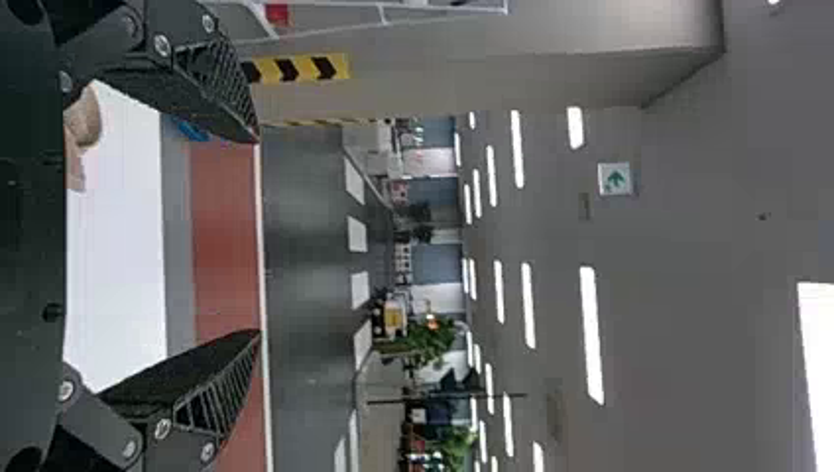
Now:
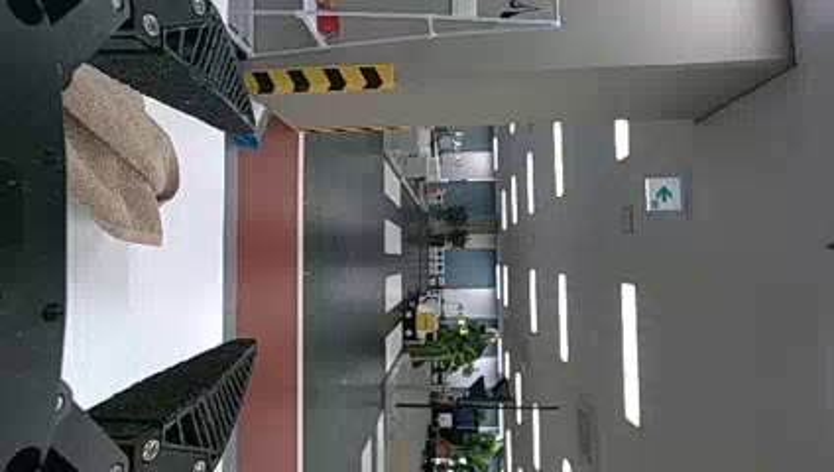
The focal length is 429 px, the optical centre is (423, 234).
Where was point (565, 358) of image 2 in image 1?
[532, 347]
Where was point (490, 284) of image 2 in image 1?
[457, 278]
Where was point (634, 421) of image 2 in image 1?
[598, 400]
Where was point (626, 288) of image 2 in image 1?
[585, 272]
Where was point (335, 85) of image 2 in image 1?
[287, 76]
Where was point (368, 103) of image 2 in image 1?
[323, 94]
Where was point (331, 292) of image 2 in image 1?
[294, 292]
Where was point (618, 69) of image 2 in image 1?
[565, 56]
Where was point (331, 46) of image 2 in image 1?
[281, 36]
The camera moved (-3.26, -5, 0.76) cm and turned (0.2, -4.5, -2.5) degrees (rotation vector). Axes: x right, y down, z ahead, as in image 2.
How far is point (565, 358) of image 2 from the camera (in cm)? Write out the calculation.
In image 1: (532, 347)
Lens distortion: small
Corrected for the turn = (532, 347) rotated by (-0.2, 4.5, 2.5) degrees = (564, 357)
Disparity in x = 564 - 565 = -1 px, too small to triangulate
Estimated depth ≈ 620.4 cm
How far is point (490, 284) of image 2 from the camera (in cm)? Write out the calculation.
In image 1: (457, 278)
Lens distortion: small
Corrected for the turn = (457, 278) rotated by (-0.2, 4.5, 2.5) degrees = (489, 282)
Disparity in y = 282 - 284 = -2 px, too small to triangulate
Estimated depth ≈ 1316.5 cm
